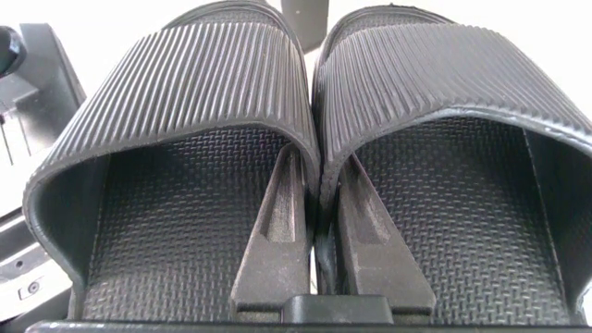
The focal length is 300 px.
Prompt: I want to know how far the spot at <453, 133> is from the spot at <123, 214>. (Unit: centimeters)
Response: about 13.9 centimeters

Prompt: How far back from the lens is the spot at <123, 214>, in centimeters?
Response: about 11.7 centimeters

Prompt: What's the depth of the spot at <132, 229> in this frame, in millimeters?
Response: about 115 millimeters

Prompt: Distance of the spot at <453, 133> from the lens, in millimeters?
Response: about 129 millimeters

